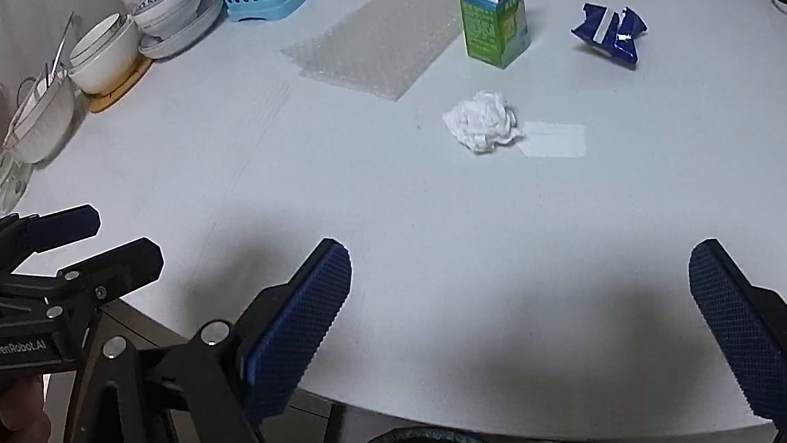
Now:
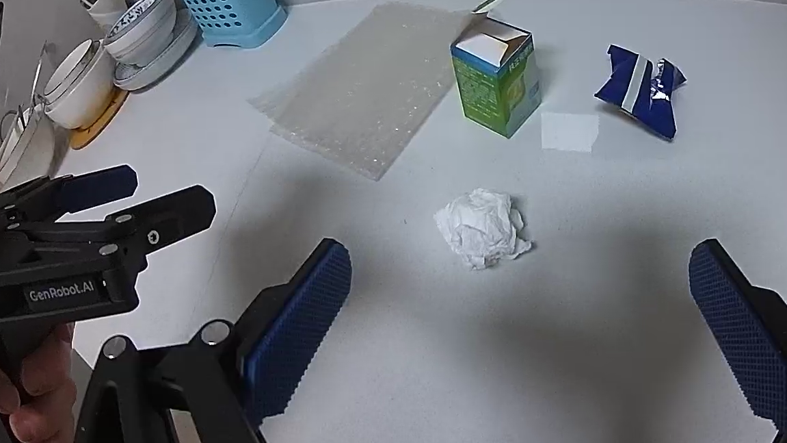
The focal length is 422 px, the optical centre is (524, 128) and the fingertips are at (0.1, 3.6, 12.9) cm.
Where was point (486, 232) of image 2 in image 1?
[487, 116]
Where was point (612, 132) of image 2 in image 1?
[586, 64]
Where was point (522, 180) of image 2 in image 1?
[515, 95]
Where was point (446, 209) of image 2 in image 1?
[453, 110]
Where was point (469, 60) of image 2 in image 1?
[474, 1]
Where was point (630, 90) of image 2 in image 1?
[600, 29]
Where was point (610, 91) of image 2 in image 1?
[584, 29]
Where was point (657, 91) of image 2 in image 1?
[622, 33]
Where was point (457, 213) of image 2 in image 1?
[463, 106]
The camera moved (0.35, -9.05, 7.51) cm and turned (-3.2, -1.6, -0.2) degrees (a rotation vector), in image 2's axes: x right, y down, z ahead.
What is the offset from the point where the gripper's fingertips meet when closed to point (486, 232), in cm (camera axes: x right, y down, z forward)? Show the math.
In image 1: (487, 116)
Lens distortion: small
Without the rotation = (487, 116) rotated by (3.2, 1.6, 0.2) degrees = (499, 92)
Shift in y = 92 - 232 = -140 px
Pixels from centre = 92 - 128 = -36 px
Depth = (focal length * move down - pixels from centre * move ahead) / shift = (422 * (-9.05) - (-36) * 7.51) / (-140) = (-3819.1 - (-270.36)) / (-140) = -3548.74 / (-140) = 25.3 cm
Right of the camera = (x - centre x) * depth / focal length = (486 - 524) * 25.3 / 422 = -2.3 cm
Down from the camera = (y - centre y) * depth / focal length = (232 - 128) * 25.3 / 422 = 6.2 cm
Offset = (right, down, depth) - fingertips = (-2.3, 6.2, 25.3) - (0.1, 3.6, 12.9) = (-2.4, 2.6, 12.4) cm
Between the fingers? no
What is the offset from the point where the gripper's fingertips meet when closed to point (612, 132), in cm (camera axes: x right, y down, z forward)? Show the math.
In image 1: (586, 64)
Lens distortion: small
Without the rotation = (586, 64) rotated by (3.2, 1.6, 0.2) degrees = (599, 40)
Shift in y = 40 - 132 = -92 px
Pixels from centre = 40 - 128 = -88 px
Depth = (focal length * move down - pixels from centre * move ahead) / shift = (422 * (-9.05) - (-88) * 7.51) / (-92) = (-3819.1 - (-660.88)) / (-92) = -3158.22 / (-92) = 34.3 cm
Right of the camera = (x - centre x) * depth / focal length = (612 - 524) * 34.3 / 422 = 7.2 cm
Down from the camera = (y - centre y) * depth / focal length = (132 - 128) * 34.3 / 422 = 0.3 cm
Offset = (right, down, depth) - fingertips = (7.2, 0.3, 34.3) - (0.1, 3.6, 12.9) = (7.1, -3.3, 21.4) cm
Between the fingers? no
